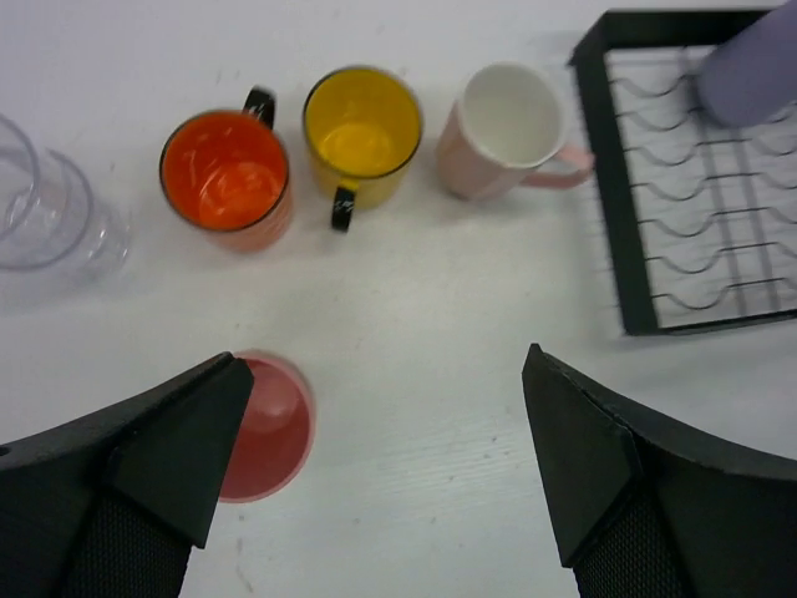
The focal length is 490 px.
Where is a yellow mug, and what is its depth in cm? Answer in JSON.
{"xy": [364, 121], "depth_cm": 39.4}
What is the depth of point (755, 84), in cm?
43.5
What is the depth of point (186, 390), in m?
0.113
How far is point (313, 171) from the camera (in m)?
0.376
